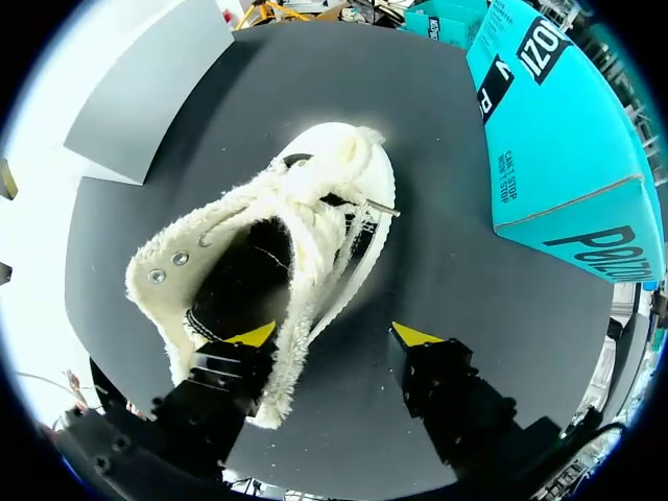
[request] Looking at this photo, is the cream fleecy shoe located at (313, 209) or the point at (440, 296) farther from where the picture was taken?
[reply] The point at (440, 296).
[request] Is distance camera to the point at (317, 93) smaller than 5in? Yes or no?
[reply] No.
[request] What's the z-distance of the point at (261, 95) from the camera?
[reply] 19.3cm.
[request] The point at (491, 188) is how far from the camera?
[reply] 16.8cm.
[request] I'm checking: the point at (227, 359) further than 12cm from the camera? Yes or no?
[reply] No.
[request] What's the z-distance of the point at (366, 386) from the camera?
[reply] 15.7cm.
